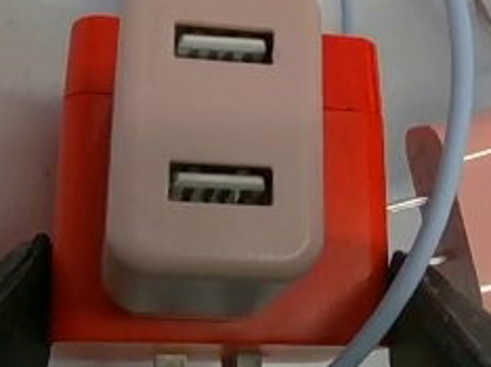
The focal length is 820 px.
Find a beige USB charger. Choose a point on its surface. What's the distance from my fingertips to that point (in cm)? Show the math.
Where the fingertips would meet: at (226, 266), depth ≈ 14.9 cm
Beige USB charger: at (212, 227), depth ≈ 10.1 cm
Ahead = object depth − fingertip depth = 10.1 − 14.9 = -4.8 cm
Right of the fingertips ≈ 0.0 cm
Down from the fingertips ≈ -1.1 cm
Distance = √(ahead² + right² + down²) = √((-4.8)² + 0.0² + (-1.1)²) = 4.9 cm
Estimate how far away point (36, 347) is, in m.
0.131
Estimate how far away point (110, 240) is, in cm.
10.0
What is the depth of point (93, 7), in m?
0.206
